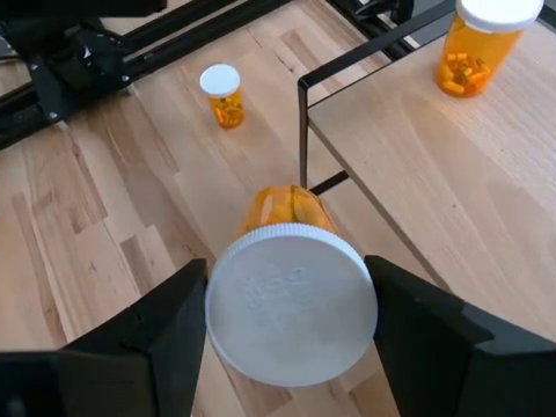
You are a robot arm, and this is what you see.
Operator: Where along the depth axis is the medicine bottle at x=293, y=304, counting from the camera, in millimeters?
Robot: Approx. 94 millimeters.
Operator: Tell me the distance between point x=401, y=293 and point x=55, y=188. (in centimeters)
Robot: Approx. 47.7 centimeters.
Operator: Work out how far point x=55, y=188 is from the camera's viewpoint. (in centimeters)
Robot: Approx. 44.9 centimeters.
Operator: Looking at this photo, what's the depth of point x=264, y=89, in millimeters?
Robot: Approx. 489 millimeters.
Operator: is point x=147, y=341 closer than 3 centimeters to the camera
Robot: No.
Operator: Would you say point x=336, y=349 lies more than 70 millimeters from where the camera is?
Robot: Yes.
